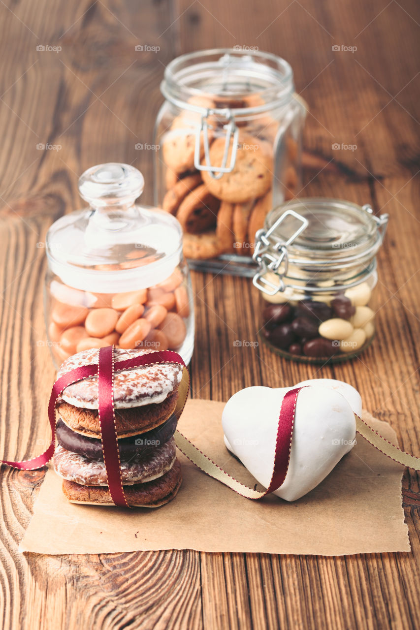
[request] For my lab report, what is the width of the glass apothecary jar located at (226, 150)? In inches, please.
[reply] I'd estimate 4.5 in.
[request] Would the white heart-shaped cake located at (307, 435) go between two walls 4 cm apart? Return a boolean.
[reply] false
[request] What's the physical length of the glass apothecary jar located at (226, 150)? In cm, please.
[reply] I make the glass apothecary jar located at (226, 150) about 17.1 cm.
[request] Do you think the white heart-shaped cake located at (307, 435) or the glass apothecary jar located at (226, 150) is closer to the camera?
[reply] Looks like the white heart-shaped cake.
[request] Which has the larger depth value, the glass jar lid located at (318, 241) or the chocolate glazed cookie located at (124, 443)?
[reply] The glass jar lid is deeper.
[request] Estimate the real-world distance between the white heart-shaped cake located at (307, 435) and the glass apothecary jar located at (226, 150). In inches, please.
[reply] I get 10.1 in.
